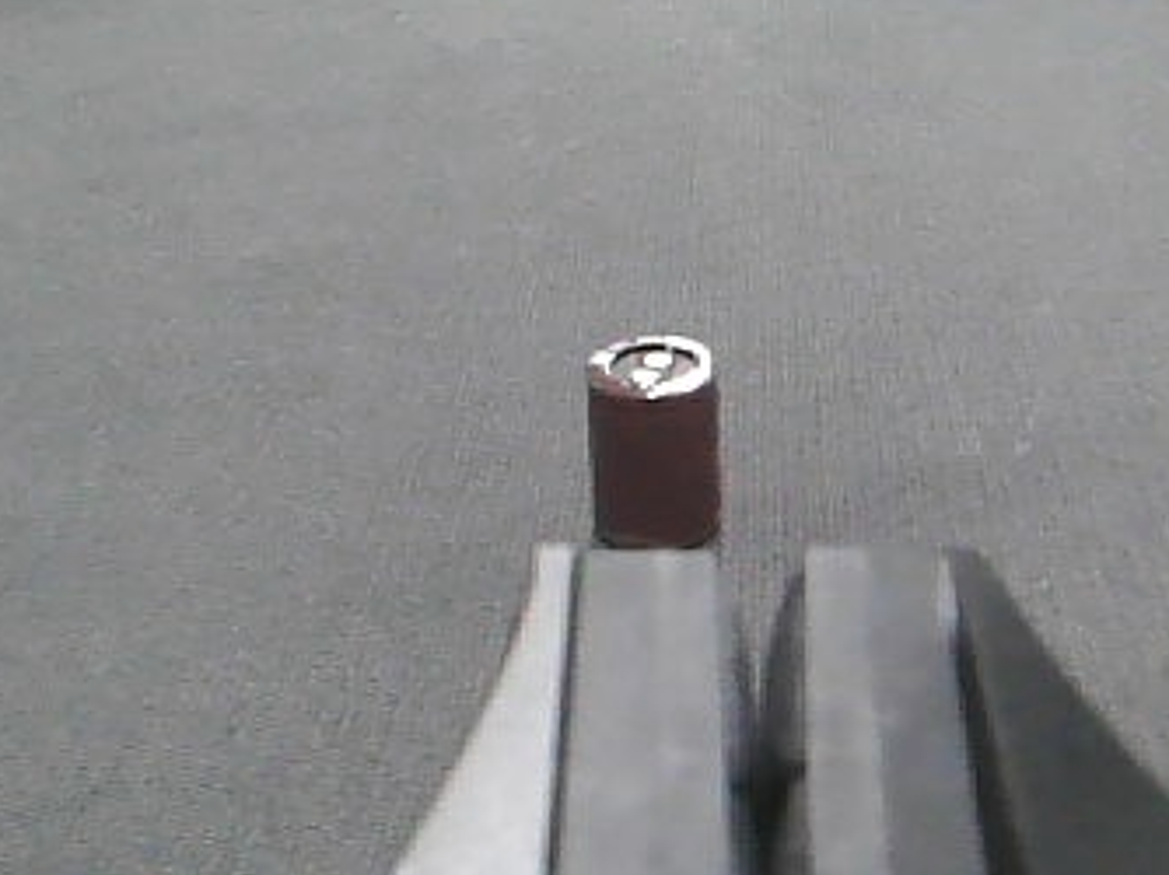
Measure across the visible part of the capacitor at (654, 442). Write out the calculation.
Physical size ~ 2.9 cm
Edges: (588, 445), (717, 441)
Size in pixels = sqrt((717 - 588)**2 + (445 - 441)**2) = 129 px
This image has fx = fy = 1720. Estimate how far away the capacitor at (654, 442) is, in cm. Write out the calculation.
Depth = focal length * physical size / size in pixels = 1720 * 2.9 / 129 = 38.7 cm
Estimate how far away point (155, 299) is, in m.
0.499
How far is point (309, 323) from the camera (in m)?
0.488
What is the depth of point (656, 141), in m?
0.619
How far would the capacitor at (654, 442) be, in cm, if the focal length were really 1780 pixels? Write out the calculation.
Depth = focal length * physical size / size in pixels = 1780 * 2.9 / 129 = 40.0 cm
